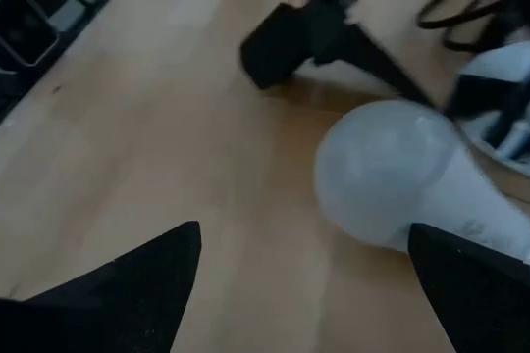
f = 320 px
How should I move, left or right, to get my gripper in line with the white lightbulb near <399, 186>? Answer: right
